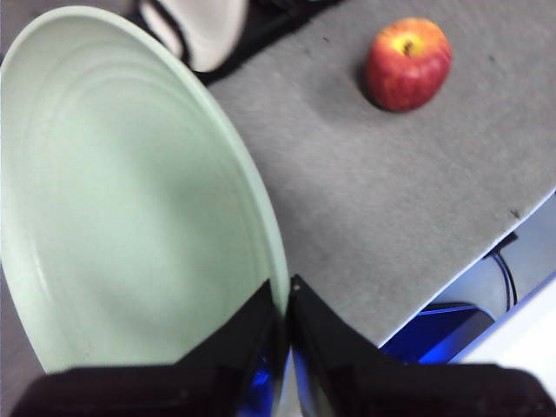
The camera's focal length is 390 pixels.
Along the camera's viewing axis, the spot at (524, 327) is 31.0 cm out.
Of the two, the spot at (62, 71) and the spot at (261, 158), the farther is the spot at (261, 158).
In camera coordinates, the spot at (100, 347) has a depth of 19.3 cm.
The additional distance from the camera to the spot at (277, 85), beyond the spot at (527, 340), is 8.7 cm.
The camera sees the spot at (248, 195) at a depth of 11.3 cm.
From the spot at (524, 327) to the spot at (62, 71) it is 34.8 cm.
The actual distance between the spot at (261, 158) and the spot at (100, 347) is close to 21.5 cm.
